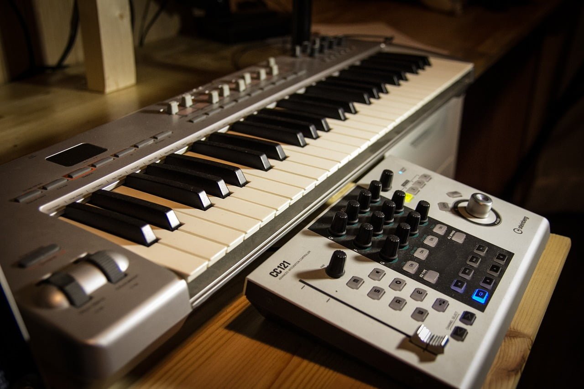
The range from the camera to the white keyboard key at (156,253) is 0.524 metres.
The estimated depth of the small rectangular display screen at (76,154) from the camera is 0.640 metres.
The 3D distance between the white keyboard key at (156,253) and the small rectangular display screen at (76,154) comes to 0.165 metres.
